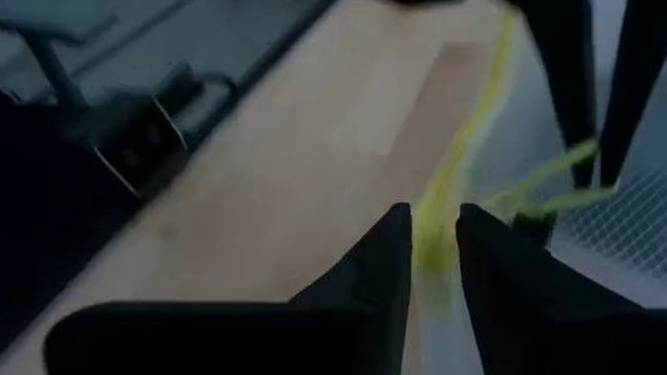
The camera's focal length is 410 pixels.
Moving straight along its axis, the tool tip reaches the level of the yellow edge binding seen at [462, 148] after 13.1 centimeters.
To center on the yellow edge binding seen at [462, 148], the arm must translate right.
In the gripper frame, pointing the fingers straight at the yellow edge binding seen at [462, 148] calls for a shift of 3.1 centimeters right and 2.7 centimeters down.
